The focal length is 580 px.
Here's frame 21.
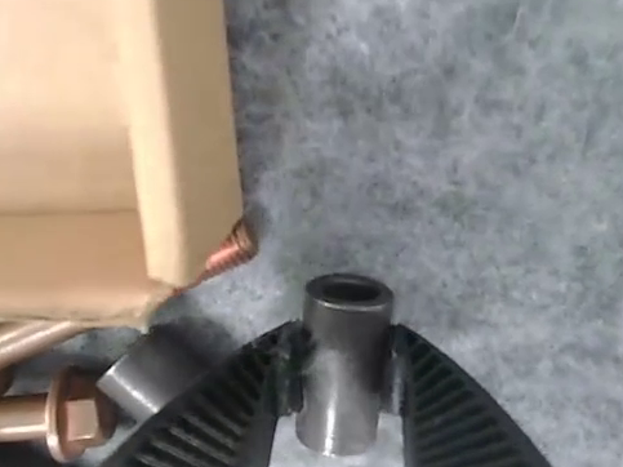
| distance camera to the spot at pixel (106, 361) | 14.0 cm. |
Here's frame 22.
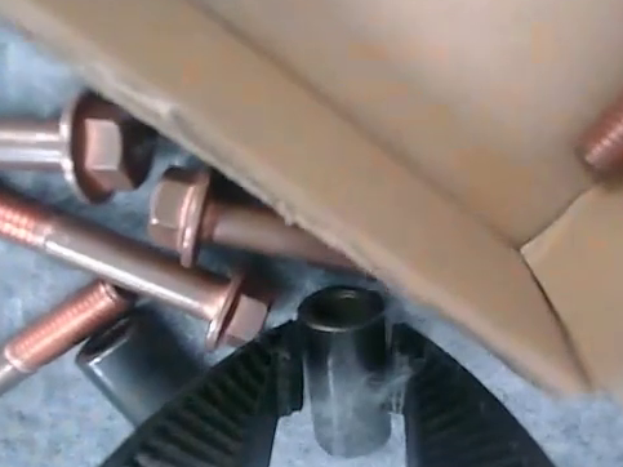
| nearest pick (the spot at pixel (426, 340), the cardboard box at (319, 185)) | The cardboard box at (319, 185). |
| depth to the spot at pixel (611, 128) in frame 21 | 10.8 cm. |
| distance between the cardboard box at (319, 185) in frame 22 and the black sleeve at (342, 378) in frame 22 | 4.4 cm. |
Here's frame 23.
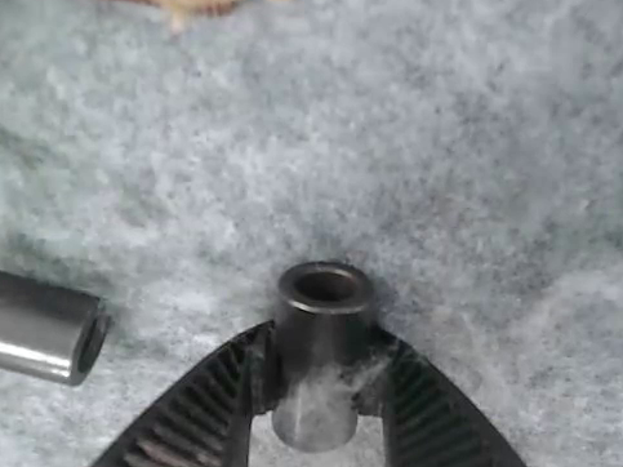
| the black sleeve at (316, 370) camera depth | 10.4 cm. |
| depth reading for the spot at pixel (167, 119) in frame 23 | 10.5 cm. |
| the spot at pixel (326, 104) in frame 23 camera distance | 10.0 cm. |
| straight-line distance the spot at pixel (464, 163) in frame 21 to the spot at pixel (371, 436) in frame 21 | 5.8 cm. |
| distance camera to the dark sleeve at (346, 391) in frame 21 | 11.0 cm. |
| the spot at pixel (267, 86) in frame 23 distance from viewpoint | 10.1 cm. |
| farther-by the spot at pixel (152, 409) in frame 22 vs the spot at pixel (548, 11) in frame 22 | 2.2 cm. |
